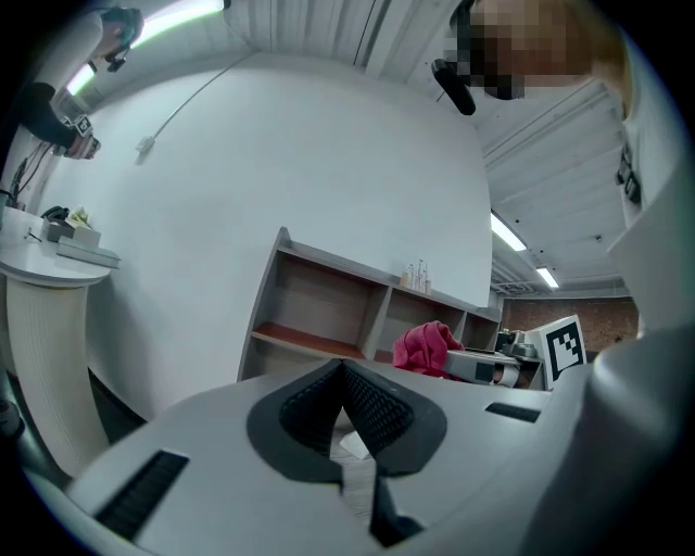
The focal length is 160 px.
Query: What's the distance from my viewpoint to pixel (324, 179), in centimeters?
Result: 55.7 centimeters
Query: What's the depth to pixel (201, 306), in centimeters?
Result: 42.8 centimeters
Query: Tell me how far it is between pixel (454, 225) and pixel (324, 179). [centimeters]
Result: 62.1 centimeters
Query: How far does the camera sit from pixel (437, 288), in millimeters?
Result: 622 millimeters
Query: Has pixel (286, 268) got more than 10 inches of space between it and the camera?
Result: Yes
